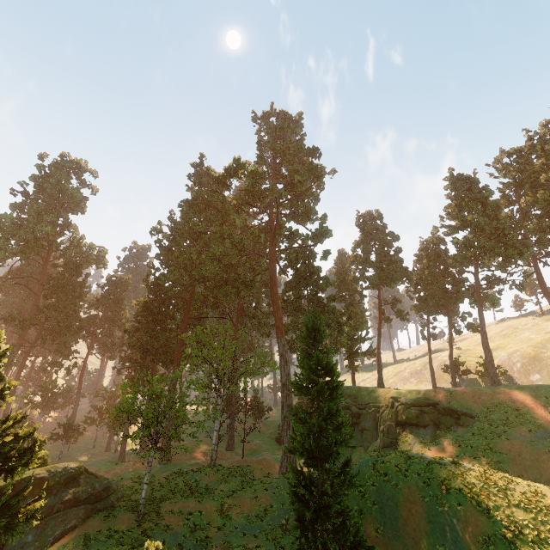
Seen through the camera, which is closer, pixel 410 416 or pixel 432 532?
pixel 432 532

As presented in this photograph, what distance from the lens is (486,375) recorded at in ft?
139

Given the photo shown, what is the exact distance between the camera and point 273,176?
4456cm

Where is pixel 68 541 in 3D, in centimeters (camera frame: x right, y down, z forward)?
(-1359, 1754, 1808)

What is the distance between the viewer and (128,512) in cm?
2112

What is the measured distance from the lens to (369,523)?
62.2ft

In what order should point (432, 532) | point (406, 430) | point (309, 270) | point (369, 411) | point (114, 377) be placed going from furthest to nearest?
1. point (114, 377)
2. point (309, 270)
3. point (369, 411)
4. point (406, 430)
5. point (432, 532)

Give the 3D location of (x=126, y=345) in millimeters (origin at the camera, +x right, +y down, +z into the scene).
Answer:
(-25454, 12026, 47219)

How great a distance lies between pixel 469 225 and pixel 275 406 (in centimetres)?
5848

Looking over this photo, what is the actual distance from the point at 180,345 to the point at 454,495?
1273 inches

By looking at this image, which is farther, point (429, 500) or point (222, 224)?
point (222, 224)

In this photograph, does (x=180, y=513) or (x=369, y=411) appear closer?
(x=180, y=513)

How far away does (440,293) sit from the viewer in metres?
43.4

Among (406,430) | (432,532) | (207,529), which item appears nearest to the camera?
(432,532)

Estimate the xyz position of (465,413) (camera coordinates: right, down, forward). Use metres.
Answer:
(19.25, 14.04, 27.81)

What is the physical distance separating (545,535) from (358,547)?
10012mm

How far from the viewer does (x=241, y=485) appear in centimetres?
2502

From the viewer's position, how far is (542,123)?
37656 mm

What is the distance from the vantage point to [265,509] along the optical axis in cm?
2303

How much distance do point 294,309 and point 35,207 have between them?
51565 millimetres

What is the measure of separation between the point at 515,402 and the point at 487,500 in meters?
15.6

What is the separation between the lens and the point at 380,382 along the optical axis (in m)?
42.2

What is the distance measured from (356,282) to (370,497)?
30.7 meters
